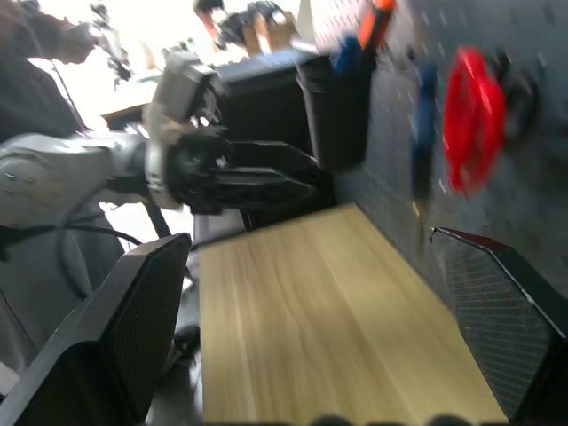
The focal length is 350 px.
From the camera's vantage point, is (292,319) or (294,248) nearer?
(292,319)

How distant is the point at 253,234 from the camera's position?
0.604 metres

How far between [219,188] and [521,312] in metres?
0.223

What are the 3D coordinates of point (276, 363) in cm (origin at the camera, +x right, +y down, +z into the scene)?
(-0.2, 16.2, 37.6)

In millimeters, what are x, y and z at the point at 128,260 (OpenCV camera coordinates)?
(-35, 11, 81)

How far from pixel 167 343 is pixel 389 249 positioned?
0.448 metres

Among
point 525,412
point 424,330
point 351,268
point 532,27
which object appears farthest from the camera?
point 351,268

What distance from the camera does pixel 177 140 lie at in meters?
0.272

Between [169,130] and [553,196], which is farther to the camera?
[169,130]

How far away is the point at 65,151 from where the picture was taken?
282 mm

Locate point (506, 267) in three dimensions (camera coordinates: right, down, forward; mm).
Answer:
(48, 11, 72)

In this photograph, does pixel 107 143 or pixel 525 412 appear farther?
pixel 107 143

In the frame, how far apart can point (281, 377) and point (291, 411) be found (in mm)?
37

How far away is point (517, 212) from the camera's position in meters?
0.241

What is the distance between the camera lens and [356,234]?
53.8cm

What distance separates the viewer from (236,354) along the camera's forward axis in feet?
1.307

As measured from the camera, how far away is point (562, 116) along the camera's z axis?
190 mm

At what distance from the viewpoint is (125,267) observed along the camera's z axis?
0.256 feet

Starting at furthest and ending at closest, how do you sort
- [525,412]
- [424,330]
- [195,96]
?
[424,330]
[195,96]
[525,412]

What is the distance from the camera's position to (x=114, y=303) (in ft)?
0.220

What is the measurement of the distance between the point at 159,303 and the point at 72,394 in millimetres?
24

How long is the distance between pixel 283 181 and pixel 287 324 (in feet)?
0.748

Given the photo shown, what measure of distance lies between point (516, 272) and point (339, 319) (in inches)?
13.98
